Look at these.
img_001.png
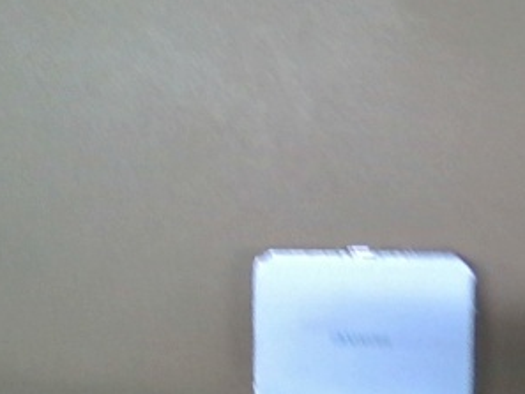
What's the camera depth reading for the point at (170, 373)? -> Approximately 258 mm.
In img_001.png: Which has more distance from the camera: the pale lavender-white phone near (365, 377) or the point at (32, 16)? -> The point at (32, 16).
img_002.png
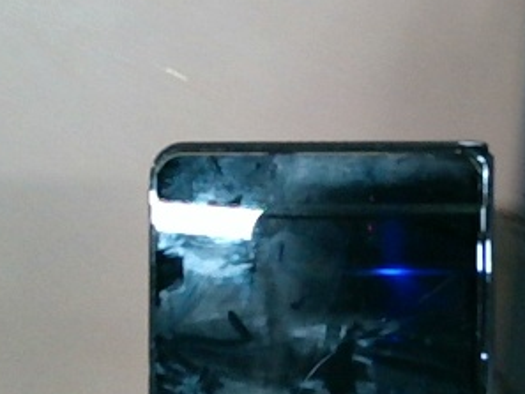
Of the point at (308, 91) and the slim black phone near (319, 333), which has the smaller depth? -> The slim black phone near (319, 333).
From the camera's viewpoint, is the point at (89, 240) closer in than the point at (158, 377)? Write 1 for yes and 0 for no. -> 0
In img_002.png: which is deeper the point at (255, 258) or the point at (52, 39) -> The point at (52, 39).
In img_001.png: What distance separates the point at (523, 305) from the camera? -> Approximately 231 mm.
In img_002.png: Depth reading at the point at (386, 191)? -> Approximately 146 mm.
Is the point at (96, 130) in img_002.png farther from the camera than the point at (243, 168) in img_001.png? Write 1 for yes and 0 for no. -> 1
